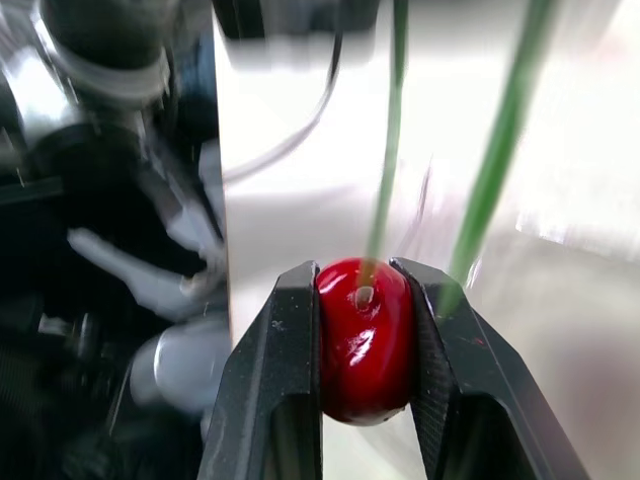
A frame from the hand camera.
The surface at <373, 389> appears at a camera distance of 7.0 cm.
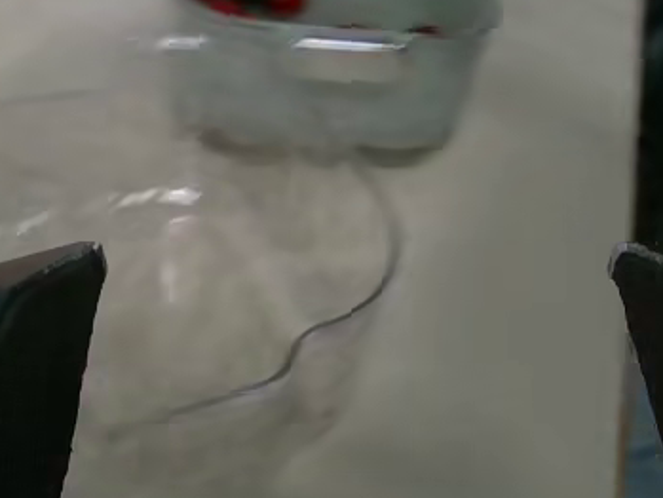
The surface at <388, 356> appears at a camera distance of 29.0 cm.
